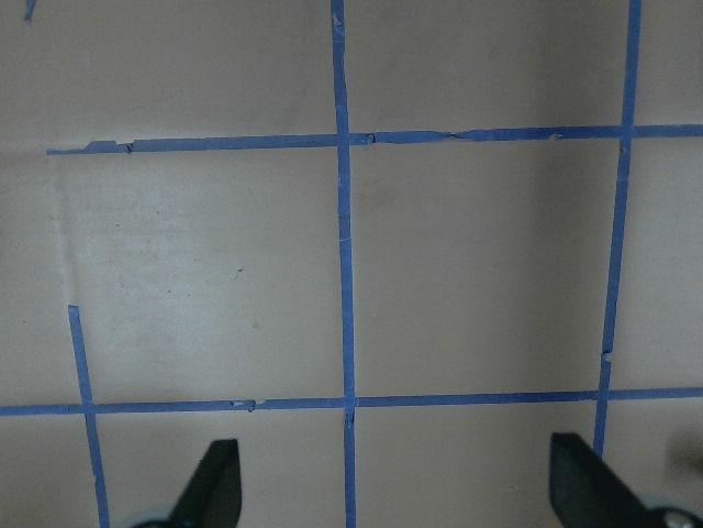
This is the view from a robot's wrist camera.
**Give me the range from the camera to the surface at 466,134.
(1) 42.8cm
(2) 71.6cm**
1

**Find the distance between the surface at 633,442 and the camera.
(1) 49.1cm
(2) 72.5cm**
1

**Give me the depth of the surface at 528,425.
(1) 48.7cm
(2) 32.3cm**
1

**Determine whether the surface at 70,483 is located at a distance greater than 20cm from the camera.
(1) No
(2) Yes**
2

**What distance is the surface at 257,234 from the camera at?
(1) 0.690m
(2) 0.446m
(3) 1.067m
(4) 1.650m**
2

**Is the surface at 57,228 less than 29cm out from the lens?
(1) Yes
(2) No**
2

